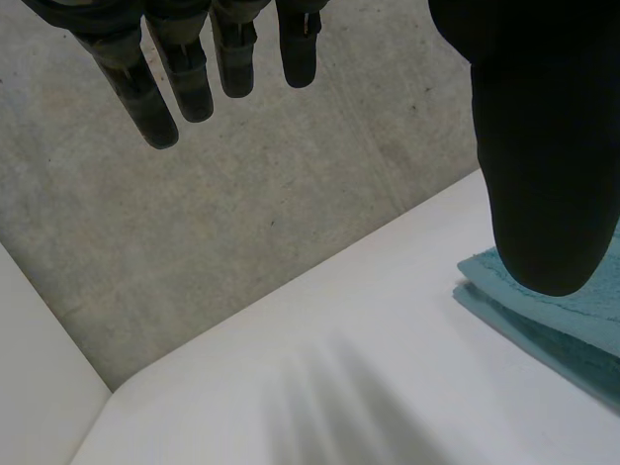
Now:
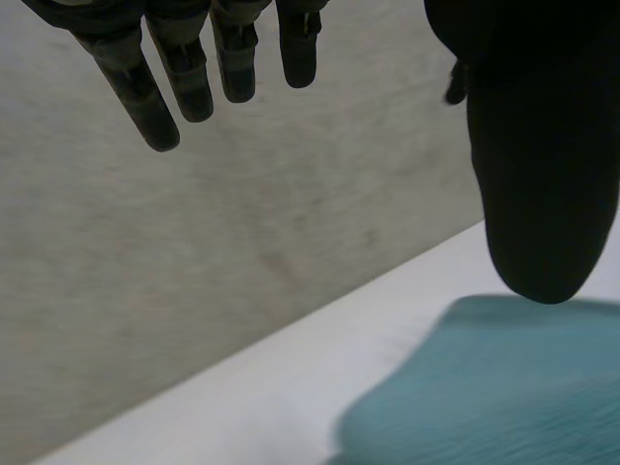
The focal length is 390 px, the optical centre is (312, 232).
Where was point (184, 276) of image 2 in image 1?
[314, 170]
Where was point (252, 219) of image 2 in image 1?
[368, 112]
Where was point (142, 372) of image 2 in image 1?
[290, 253]
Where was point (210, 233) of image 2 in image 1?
[332, 130]
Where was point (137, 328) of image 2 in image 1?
[282, 218]
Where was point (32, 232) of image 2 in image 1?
[192, 142]
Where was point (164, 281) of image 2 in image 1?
[298, 176]
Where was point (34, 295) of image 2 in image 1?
[202, 194]
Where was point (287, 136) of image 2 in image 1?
[394, 25]
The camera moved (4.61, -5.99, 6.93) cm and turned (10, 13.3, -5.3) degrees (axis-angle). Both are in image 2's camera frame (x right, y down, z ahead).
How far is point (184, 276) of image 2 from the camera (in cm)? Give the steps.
Match in image 1: (314, 170)
Lens distortion: small
Corrected for the turn = (314, 170) rotated by (-10, -13.3, 5.3) degrees = (225, 234)
Parallax in y = 234 - 276 = -42 px
Pixels from centre = 234 - 232 = 2 px
Depth = (focal length * move down - pixels from centre * move ahead) / parallax = (390 * (-5.99) - 2 * 6.93) / (-42) = (-2336.1 - 13.86) / (-42) = -2349.96 / (-42) = 56.0 cm
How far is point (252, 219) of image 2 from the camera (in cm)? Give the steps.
Match in image 1: (368, 112)
Lens distortion: small
Corrected for the turn = (368, 112) rotated by (-10, -13.3, 5.3) degrees = (284, 186)
Parallax in y = 186 - 219 = -33 px
Pixels from centre = 186 - 232 = -46 px
Depth = (focal length * move down - pixels from centre * move ahead) / parallax = (390 * (-5.99) - (-46) * 6.93) / (-33) = (-2336.1 - (-318.78)) / (-33) = -2017.32 / (-33) = 61.1 cm
